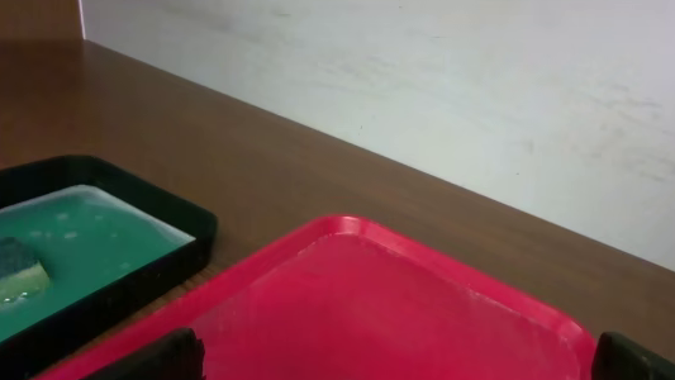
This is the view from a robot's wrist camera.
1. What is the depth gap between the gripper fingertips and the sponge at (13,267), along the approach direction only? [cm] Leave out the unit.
17.2
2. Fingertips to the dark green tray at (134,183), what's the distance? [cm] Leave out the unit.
39.7
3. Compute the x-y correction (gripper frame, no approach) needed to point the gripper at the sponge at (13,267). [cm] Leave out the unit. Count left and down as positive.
(27.5, 9.5)
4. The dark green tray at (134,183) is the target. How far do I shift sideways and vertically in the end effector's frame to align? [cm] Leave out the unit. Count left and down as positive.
(25.5, 7.9)
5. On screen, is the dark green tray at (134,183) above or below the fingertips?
above
